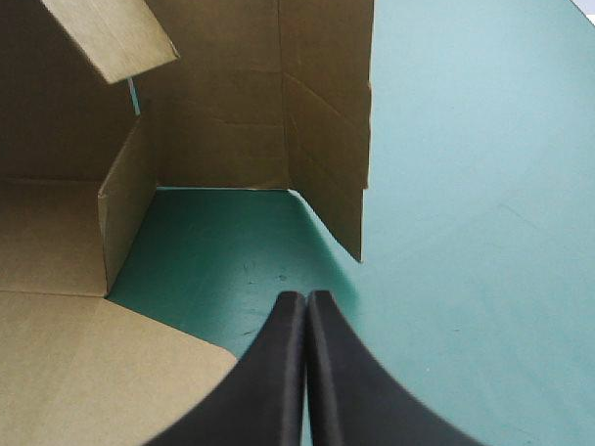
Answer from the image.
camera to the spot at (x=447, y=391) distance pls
About 261mm.
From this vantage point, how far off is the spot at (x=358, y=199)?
I'd say 274mm.
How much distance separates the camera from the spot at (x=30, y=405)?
Roughly 256mm from the viewpoint.
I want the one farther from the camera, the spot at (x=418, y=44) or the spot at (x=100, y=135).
The more distant is the spot at (x=418, y=44).
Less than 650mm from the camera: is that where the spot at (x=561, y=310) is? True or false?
True
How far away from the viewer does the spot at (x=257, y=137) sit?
Roughly 330mm.
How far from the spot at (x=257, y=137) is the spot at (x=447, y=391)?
Best guess: 194mm.
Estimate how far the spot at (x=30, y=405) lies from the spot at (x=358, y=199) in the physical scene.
204mm or so.
